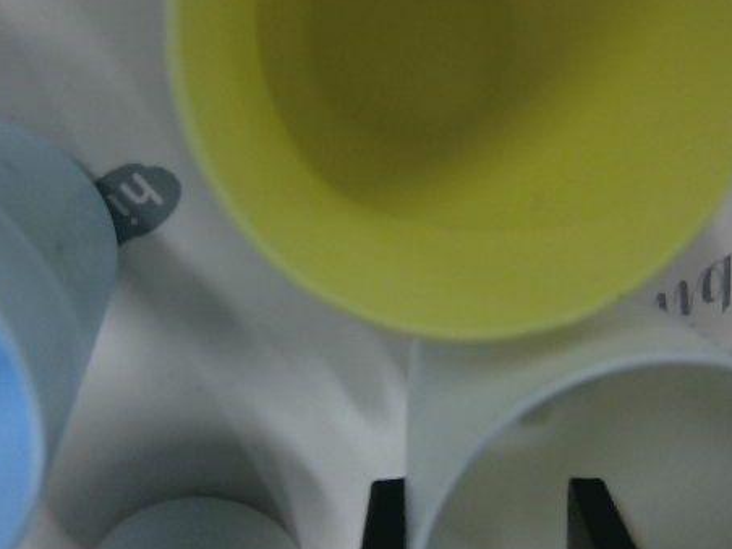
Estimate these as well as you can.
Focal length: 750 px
In the real scene, the spot at (51, 280) and the spot at (148, 18) are separated by 72 millimetres, point to point.
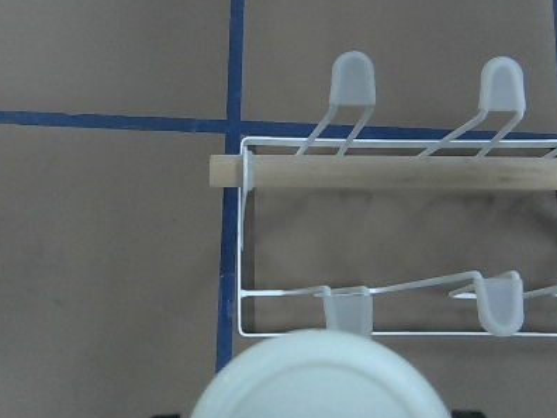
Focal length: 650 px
In the real scene, the spot at (424, 85) and the spot at (429, 102) are separated by 13 millimetres, point to point.
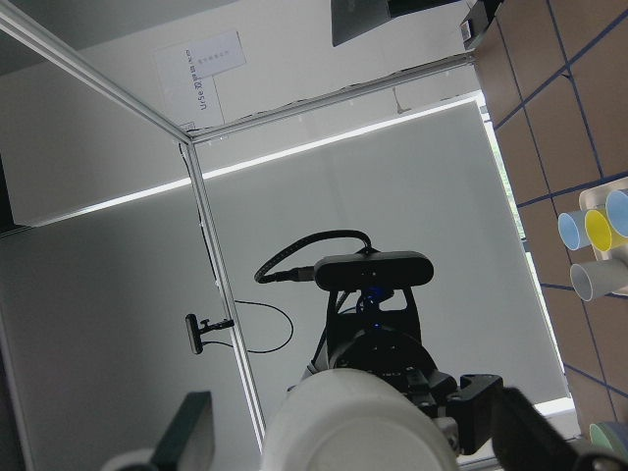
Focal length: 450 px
In the real scene, the spot at (162, 448) and the spot at (260, 209) are separated by 2008 millimetres, point to point.
